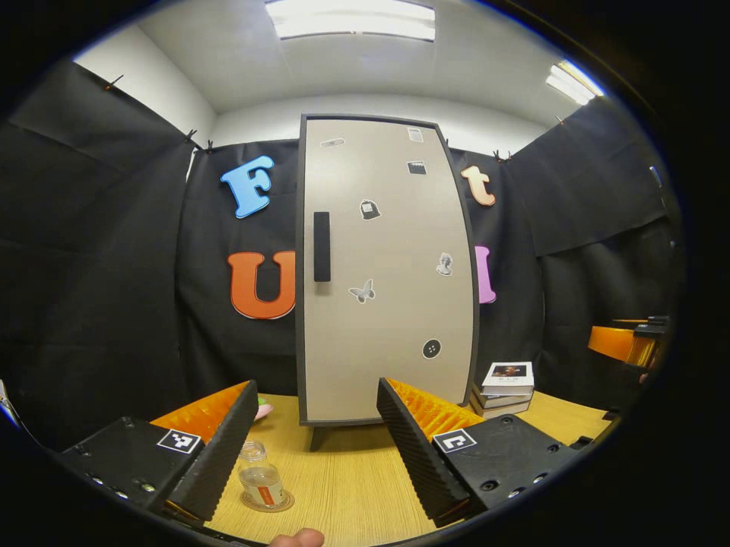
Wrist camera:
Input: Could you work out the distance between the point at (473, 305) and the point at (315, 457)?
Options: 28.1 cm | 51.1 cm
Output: 51.1 cm
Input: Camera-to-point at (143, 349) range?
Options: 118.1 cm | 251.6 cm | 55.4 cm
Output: 55.4 cm
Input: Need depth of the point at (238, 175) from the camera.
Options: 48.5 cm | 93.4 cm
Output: 93.4 cm
